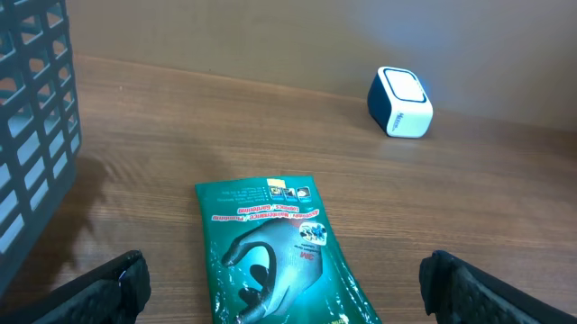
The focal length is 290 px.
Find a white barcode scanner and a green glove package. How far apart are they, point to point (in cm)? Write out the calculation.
White barcode scanner: pixel (398, 102), depth ~ 50.7 cm
Green glove package: pixel (281, 280), depth ~ 24.6 cm
Difference in the image plane ~ 28.3 cm
Depth difference = 50.7 - 24.6 = 26.1 cm
Total distance = sqrt(difference in the image plane**2 + depth difference**2) = sqrt(28.3**2 + 26.1**2) = 38.5 cm
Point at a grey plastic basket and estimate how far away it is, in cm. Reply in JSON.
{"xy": [41, 138], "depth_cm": 22.9}
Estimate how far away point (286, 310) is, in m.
0.227
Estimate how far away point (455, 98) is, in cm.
67.8
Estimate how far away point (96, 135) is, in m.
0.370
